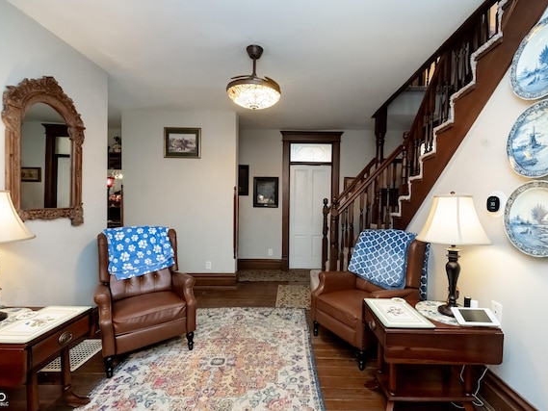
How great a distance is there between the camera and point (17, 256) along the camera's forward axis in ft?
6.48

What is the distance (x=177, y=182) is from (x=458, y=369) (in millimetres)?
3884

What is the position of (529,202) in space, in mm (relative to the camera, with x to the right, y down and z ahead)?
(1405, -16, 1362)

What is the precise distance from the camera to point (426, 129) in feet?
8.61

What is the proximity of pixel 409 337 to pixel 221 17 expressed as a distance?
241 cm

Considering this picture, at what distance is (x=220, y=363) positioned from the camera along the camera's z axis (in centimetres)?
215

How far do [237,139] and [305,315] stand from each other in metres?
2.75

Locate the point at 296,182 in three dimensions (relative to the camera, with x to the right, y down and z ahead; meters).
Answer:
(0.44, -0.44, 4.99)

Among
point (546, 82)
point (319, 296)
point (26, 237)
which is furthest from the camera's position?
point (319, 296)

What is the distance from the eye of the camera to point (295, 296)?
3626 millimetres

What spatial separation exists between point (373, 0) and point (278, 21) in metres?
0.65

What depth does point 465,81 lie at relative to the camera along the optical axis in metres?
2.09

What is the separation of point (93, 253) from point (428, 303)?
3.03 metres

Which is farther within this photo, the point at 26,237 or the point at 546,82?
the point at 26,237

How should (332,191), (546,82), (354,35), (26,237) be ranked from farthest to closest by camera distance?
(332,191) → (354,35) → (26,237) → (546,82)

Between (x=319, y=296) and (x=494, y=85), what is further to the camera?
(x=319, y=296)

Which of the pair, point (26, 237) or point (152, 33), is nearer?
point (26, 237)

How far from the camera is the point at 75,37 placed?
222 cm

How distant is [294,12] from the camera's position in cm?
179

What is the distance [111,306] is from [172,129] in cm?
270

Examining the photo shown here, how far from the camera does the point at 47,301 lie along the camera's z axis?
220cm

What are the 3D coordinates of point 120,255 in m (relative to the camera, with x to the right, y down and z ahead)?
(-1.42, 0.47, 2.51)

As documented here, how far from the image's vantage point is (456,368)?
6.12 ft
